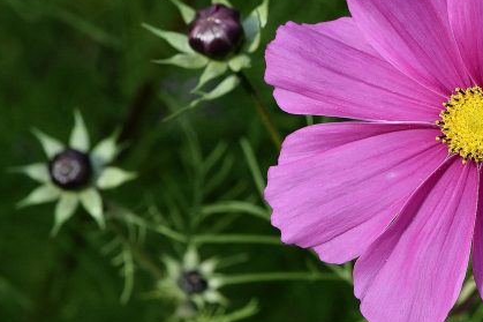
What's the z-distance of the point at (477, 133) from the camera? ~26.2 cm
What's the z-distance of the dark purple bud at (216, 31) from the camera? ~26.3 cm
What's the z-distance of the pink petal at (348, 182) from the camera? ~25.6 cm
What's the z-distance of the flower disc floret at (476, 124) from the camera? ~26.1 cm
What's the z-distance of the point at (394, 188) from the camera? ~26.0 cm
